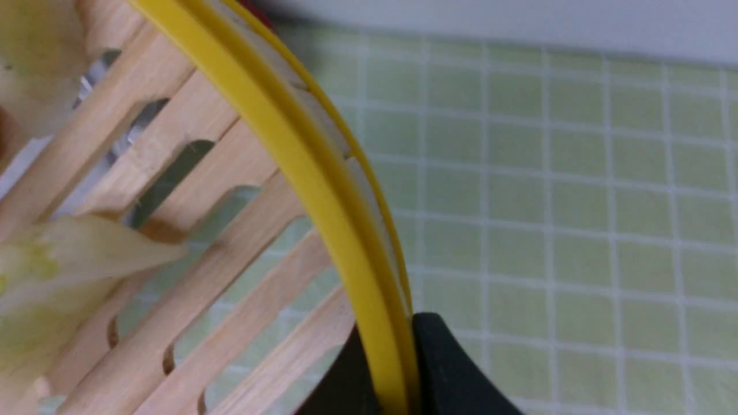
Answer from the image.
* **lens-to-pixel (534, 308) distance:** 37.5 centimetres
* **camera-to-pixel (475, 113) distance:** 40.4 centimetres
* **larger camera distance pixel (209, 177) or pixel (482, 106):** Pixel (482, 106)
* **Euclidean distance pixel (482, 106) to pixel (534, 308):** 15.7 centimetres
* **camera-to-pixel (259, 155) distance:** 12.1 centimetres
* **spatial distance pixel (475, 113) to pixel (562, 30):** 8.5 centimetres
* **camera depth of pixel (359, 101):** 40.5 centimetres
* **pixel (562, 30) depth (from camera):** 38.4 centimetres
